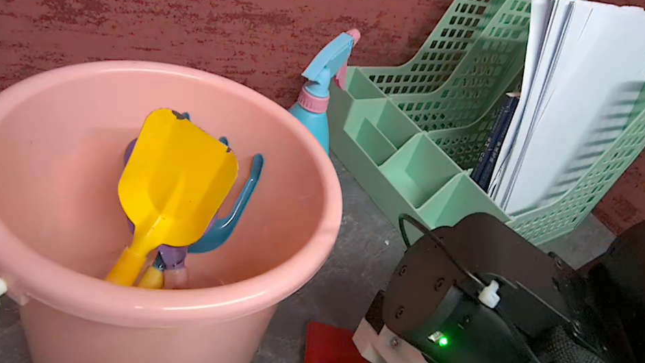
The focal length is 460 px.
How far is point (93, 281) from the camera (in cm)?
20.3
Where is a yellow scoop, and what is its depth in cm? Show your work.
Position in the image: (179, 177)
Endpoints: (119, 185), (206, 229)
Apparent size = √((206 - 119)² + (229 - 185)²) = 97 px
True size ≈ 6.9 cm
Distance from the camera = focal length · true size / apparent size = 460 · 6.9 / 97 = 32.7 cm
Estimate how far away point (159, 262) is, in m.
0.343
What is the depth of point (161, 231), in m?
0.340
